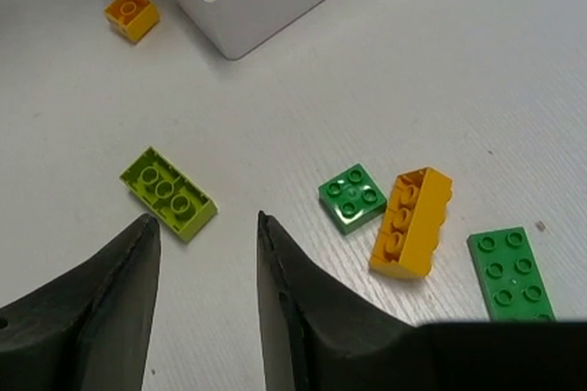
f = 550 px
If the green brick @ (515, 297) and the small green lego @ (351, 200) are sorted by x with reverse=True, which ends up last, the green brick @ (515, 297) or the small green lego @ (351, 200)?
the small green lego
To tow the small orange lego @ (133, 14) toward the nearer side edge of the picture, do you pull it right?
no
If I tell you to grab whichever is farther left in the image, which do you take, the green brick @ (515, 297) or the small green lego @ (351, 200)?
the small green lego
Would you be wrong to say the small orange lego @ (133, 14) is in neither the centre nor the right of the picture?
no
